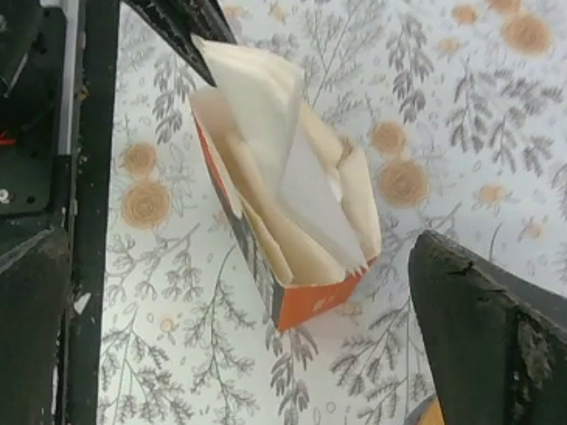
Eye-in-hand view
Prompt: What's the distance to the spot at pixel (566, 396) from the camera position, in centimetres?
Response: ~8.3 cm

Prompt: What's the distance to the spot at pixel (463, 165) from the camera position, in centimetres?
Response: ~48.7 cm

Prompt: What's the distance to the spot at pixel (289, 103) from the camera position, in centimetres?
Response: ~15.8 cm

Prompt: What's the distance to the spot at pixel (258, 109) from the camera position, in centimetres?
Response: ~16.3 cm

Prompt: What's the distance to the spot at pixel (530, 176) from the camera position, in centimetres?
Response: ~48.4 cm

